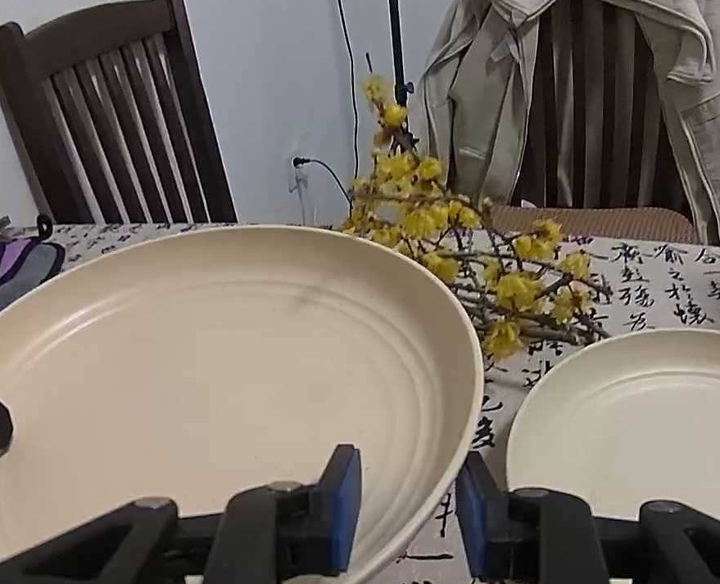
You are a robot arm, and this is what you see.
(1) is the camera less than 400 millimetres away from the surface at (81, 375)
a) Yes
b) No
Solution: a)
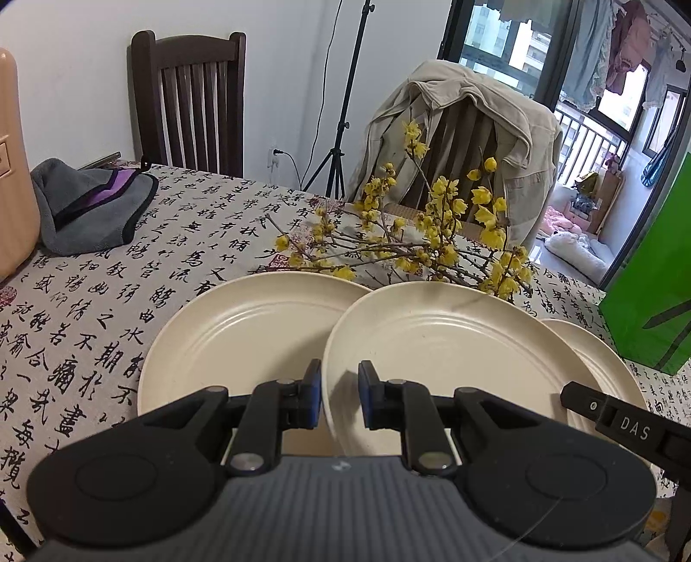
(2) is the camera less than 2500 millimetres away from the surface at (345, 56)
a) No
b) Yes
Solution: b)
